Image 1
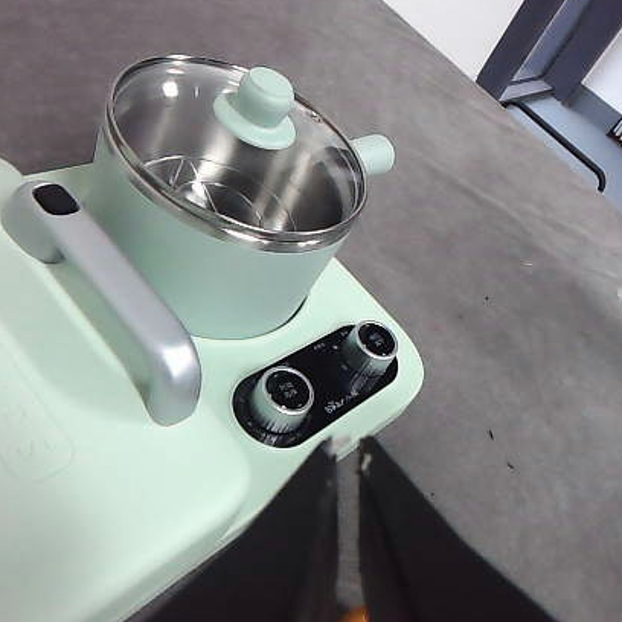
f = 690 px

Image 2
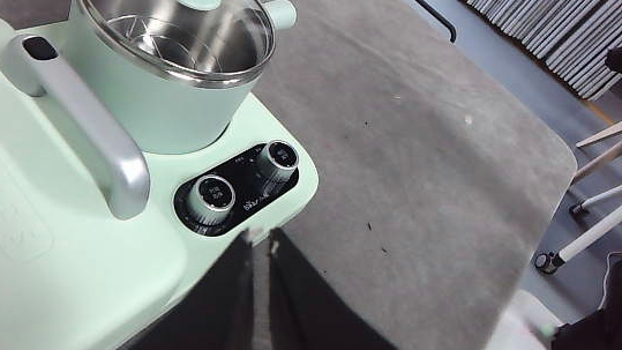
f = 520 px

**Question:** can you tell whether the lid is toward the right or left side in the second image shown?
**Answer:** Left

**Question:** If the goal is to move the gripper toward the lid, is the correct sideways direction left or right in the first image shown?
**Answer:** Left

